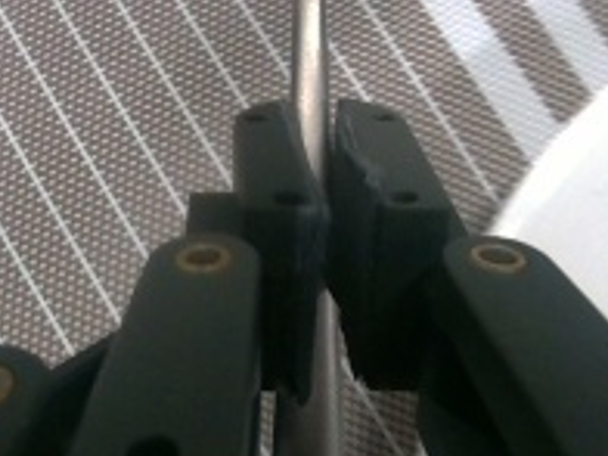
Find which of pixel 237,48 and pixel 581,141 lies farther from the camera.
(a) pixel 237,48 (b) pixel 581,141
=> (a)
Is distance camera to pixel 516,435 smaller than 100 mm?
(a) Yes (b) No
=> (a)
Range to pixel 482,305?
(a) 50 mm (b) 72 mm
=> (b)
Not the pixel distance, the real one: how far is pixel 516,435 from pixel 237,48?
(a) 412 mm (b) 123 mm (c) 753 mm (d) 225 mm
=> (b)
